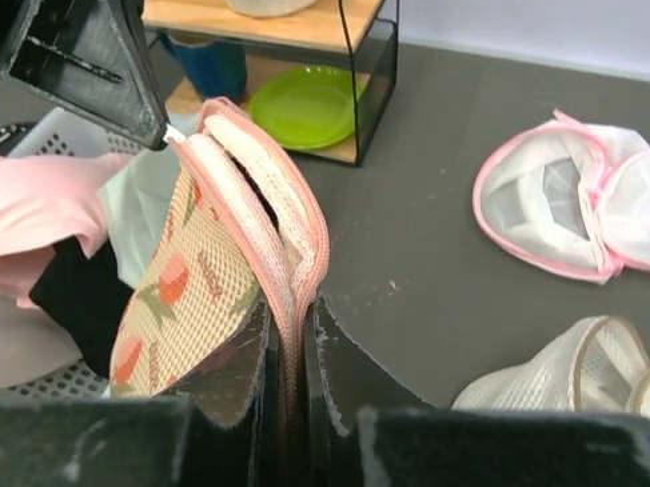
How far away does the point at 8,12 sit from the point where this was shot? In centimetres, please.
roughly 24.3 cm

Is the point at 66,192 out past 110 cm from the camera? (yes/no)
no

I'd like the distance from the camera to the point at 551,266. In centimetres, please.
roughly 51.3 cm

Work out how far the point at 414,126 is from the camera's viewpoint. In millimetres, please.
roughly 662 mm

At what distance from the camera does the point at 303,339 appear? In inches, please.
roughly 4.2 in

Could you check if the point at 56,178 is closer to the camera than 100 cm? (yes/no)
yes

